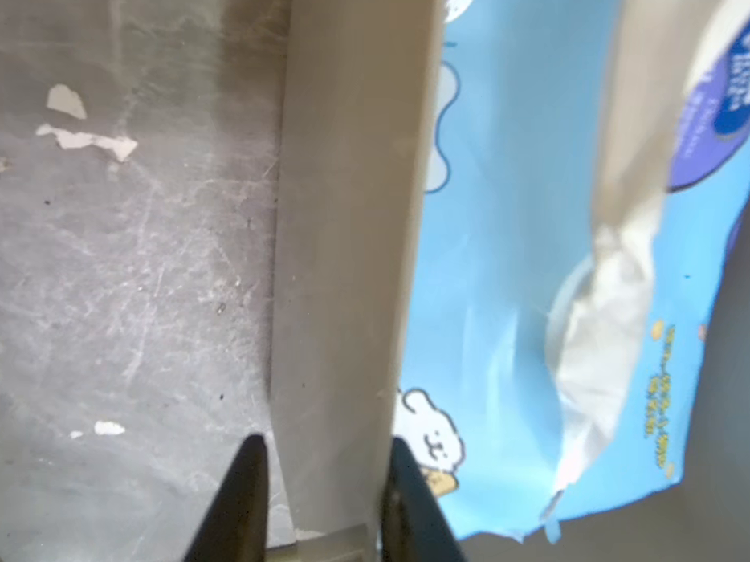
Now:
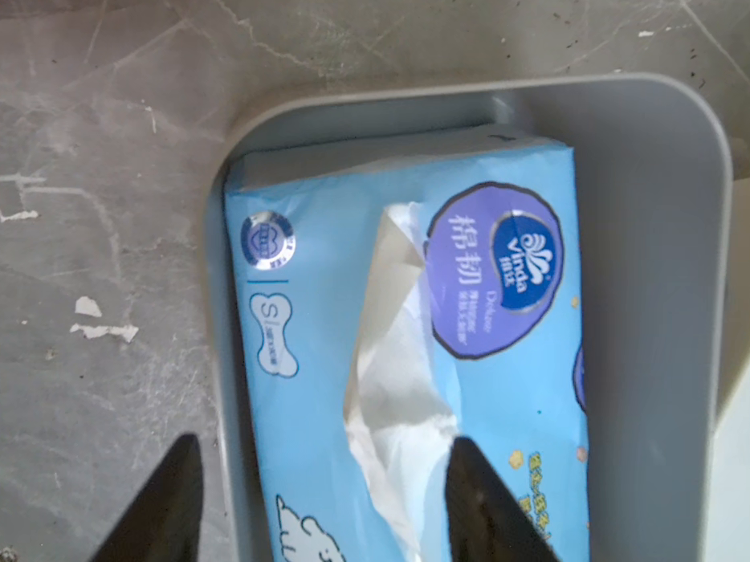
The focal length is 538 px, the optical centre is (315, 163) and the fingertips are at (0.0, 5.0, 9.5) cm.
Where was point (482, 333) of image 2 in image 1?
[682, 158]
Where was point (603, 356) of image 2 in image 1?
[747, 220]
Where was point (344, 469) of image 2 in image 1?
[485, 320]
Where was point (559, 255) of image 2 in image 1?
out of view
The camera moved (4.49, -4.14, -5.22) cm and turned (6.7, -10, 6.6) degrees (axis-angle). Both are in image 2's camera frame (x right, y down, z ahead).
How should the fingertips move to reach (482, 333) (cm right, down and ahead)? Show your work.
Match in image 1: (682, 158)
Lens distortion: small
With the camera's turn undone = (682, 158) rotated by (-6.7, 10, -6.6) degrees = (841, 170)
Parallax in x = 841 - 482 = 359 px
Pixels from centre = 841 - 315 = 526 px
Depth = (focal length * move right - pixels from centre * move ahead) / parallax = (538 * 4.49 - 526 * (-5.22)) / 359 = (2415.62 - (-2745.72)) / 359 = 5161.34 / 359 = 14.4 cm
Right of the camera ≈ 4.5 cm
Down from the camera ≈ 4.3 cm
From the fingertips = (right, down, depth) - fingertips = (4.5, 4.3, 14.4) - (0.0, 5.0, 9.5) = (4.5, -0.7, 4.9) cm
Would the fingertips close on that exact spot? no
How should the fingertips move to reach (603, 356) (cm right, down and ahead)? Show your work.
Match in image 1: (747, 220)
Lens distortion: small
With the camera's turn undone = (747, 220) rotated by (-6.7, 10, -6.6) degrees = (947, 235)
Parallax in x = 947 - 603 = 344 px
Pixels from centre = 947 - 315 = 632 px
Depth = (focal length * move right - pixels from centre * move ahead) / parallax = (538 * 4.49 - 632 * (-5.22)) / 344 = (2415.62 - (-3299.04)) / 344 = 5714.66 / 344 = 16.6 cm
Right of the camera ≈ 8.9 cm
Down from the camera ≈ 5.6 cm
From the fingertips = (right, down, depth) - fingertips = (8.9, 5.6, 16.6) - (0.0, 5.0, 9.5) = (8.9, 0.6, 7.1) cm
Would the fingertips close on that exact spot? no
